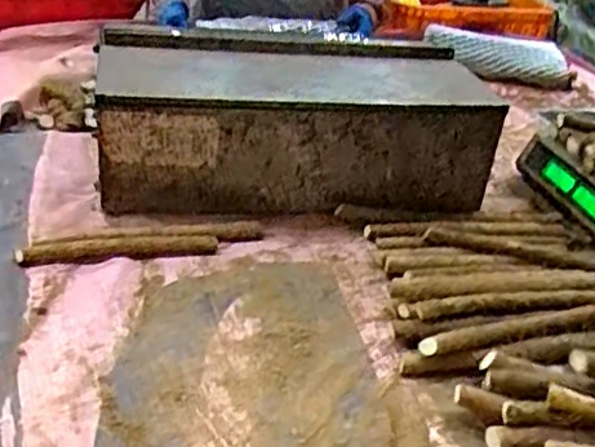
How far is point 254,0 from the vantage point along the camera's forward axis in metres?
1.396

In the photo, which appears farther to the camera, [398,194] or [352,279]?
[398,194]

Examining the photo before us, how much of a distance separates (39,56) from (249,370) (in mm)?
773

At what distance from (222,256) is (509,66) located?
2.560 ft

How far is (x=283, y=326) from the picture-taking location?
30.03 inches

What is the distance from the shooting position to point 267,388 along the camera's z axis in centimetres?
68.5

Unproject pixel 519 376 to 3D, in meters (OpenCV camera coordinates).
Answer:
(0.210, 0.145, 0.685)

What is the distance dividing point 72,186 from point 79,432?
41.8 centimetres

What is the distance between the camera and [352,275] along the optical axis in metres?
0.851

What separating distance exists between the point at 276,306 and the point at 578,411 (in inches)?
12.55

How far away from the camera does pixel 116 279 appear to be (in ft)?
2.578

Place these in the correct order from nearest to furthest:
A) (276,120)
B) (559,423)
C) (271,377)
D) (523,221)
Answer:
(559,423) → (271,377) → (276,120) → (523,221)

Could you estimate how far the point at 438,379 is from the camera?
73.0 centimetres

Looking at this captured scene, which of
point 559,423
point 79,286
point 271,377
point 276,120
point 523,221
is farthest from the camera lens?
point 523,221

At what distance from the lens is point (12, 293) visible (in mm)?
732

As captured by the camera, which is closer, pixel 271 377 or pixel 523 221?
pixel 271 377

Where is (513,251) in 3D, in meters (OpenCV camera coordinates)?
(0.259, 0.033, 0.869)

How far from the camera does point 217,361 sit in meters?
0.706

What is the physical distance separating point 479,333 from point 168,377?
0.314 m

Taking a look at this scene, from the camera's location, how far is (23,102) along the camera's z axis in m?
1.069

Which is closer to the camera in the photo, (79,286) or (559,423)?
(559,423)

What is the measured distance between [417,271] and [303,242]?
0.502 ft

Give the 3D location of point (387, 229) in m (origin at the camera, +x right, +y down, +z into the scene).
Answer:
(0.113, 0.007, 0.898)
